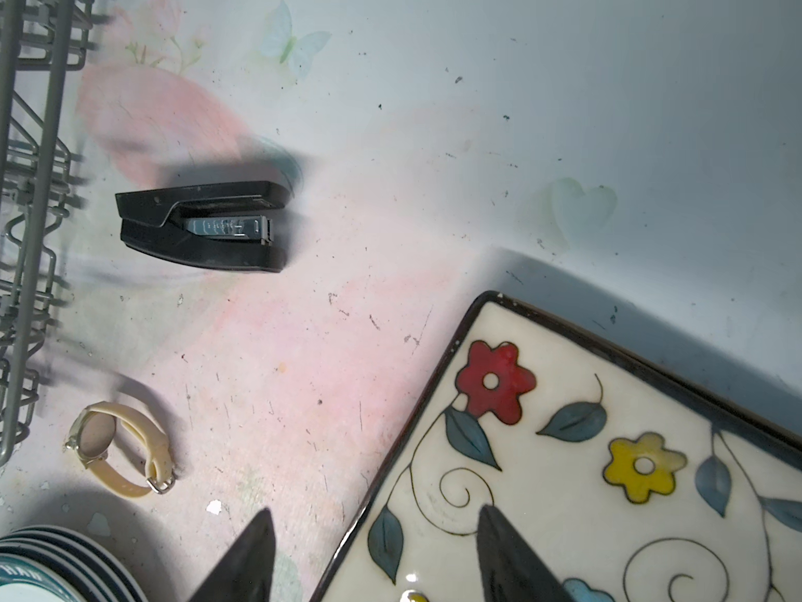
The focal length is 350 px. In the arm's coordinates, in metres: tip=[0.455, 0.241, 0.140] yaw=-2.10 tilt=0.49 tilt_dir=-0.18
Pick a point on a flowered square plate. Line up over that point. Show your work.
Flowered square plate: pixel (687, 516)
Where the gripper would land: (402, 421)
Offset right in the picture ≈ 0.136 m
Offset up in the picture ≈ -0.034 m
Picture right, in the arm's axes = (cos(yaw), sin(yaw)) = (cos(-2.10), sin(-2.10)) = (-0.505, -0.863)
Picture up, in the arm's axes = (-sin(yaw), cos(yaw)) = (0.863, -0.505)
Move = offset right × picture right + offset up × picture up = 0.136 × (-0.505, -0.863) + (-0.034) × (0.863, -0.505) = (-0.098, -0.100) m
New position = tip + move = (0.455, 0.241) + (-0.098, -0.100) = (0.357, 0.141) m
Length of the move = √((-0.098)² + (-0.100)²) = 0.140 m
Lined up already (within 0.02 m)? 0.140 ≥ 0.02, so no
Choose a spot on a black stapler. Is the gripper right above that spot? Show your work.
Black stapler: pixel (202, 226)
Where the gripper would land: (402, 421)
Offset right in the picture ≈ -0.119 m
Offset up in the picture ≈ 0.103 m
Picture right, in the arm's axes = (cos(yaw), sin(yaw)) = (cos(-2.10), sin(-2.10)) = (-0.505, -0.863)
Picture up, in the arm's axes = (-sin(yaw), cos(yaw)) = (0.863, -0.505)
Move = offset right × picture right + offset up × picture up = -0.119 × (-0.505, -0.863) + 0.103 × (0.863, -0.505) = (0.149, 0.051) m
New position = tip + move = (0.455, 0.241) + (0.149, 0.051) = (0.604, 0.292) m
Length of the move = √(0.149² + 0.051²) = 0.157 m
Lined up (within 0.02 m)? 0.157 ≥ 0.02, so no
